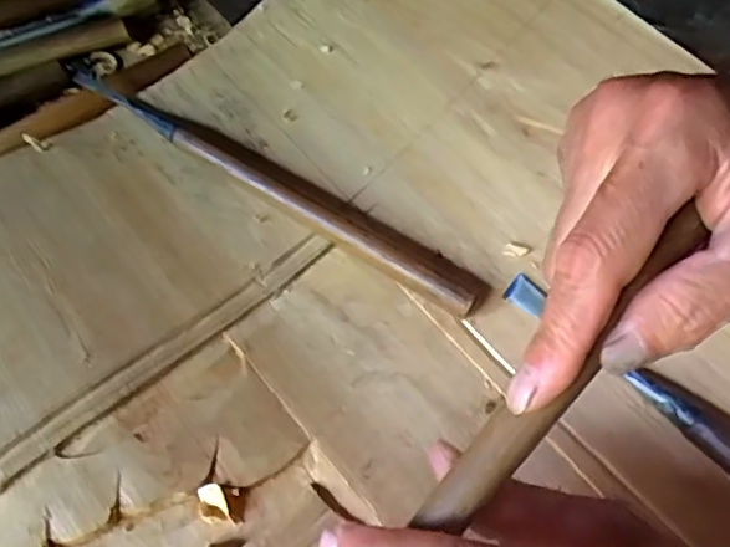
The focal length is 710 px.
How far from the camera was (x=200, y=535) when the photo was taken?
268 millimetres

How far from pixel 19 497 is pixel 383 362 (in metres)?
0.152

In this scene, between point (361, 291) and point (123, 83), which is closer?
point (361, 291)

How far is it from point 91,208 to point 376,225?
137 mm

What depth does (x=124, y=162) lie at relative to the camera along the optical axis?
1.182ft

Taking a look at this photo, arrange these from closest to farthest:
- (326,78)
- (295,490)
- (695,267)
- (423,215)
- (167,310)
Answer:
1. (695,267)
2. (295,490)
3. (167,310)
4. (423,215)
5. (326,78)

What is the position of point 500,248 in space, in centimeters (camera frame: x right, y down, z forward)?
(6.4, -1.2, 33.5)

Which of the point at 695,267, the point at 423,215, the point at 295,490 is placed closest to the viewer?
the point at 695,267

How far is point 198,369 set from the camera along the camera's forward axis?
0.300 metres

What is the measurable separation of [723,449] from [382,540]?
6.05 inches

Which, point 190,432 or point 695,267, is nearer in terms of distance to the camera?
point 695,267

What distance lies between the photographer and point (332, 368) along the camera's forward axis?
1.016 ft

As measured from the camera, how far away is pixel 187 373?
11.75 inches

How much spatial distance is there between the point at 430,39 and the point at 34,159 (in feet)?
0.693

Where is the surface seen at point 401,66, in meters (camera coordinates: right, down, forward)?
(0.019, -0.109, 0.374)

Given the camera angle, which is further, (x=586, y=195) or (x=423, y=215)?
(x=423, y=215)

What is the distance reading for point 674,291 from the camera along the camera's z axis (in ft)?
0.694

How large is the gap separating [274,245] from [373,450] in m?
0.109

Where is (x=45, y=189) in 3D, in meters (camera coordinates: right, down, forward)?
(-0.154, -0.041, 0.342)

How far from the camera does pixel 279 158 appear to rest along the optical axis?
1.192 feet

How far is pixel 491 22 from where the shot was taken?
373mm

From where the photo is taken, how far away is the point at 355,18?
39.2 cm

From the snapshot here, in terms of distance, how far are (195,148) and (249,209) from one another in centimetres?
4.3
